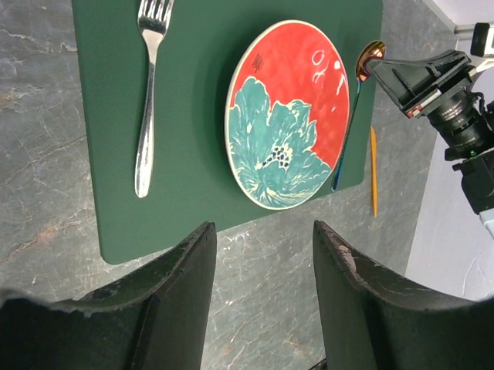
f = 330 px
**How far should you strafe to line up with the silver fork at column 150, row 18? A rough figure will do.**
Left: 9 centimeters

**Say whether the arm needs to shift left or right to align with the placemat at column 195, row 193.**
Left

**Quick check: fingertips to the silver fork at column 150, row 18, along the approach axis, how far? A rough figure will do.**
20 centimeters

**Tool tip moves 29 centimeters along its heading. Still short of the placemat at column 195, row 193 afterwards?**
No

